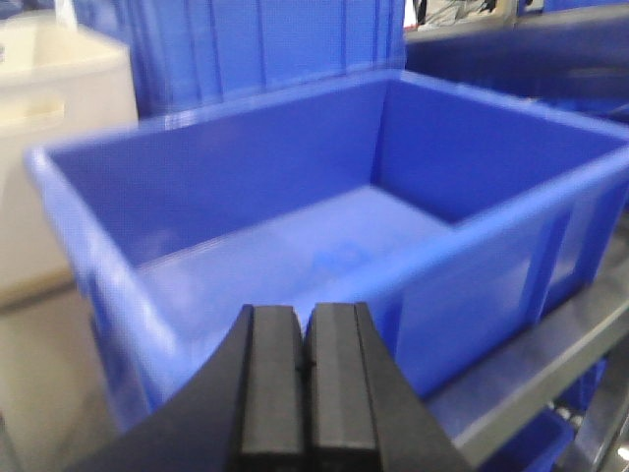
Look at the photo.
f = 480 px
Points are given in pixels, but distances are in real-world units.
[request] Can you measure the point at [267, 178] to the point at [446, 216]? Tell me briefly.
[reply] Close to 24.2cm.
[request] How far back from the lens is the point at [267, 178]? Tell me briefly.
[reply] Around 61.1cm.
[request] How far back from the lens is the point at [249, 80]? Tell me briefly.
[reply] Depth: 61.0cm.
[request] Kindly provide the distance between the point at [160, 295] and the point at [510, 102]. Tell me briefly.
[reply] Approximately 43.4cm.
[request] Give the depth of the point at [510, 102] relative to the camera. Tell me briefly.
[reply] Around 53.7cm.
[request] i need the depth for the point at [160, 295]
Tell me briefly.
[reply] Roughly 51.4cm from the viewpoint.
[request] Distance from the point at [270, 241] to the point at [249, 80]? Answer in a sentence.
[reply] They're about 20.5cm apart.
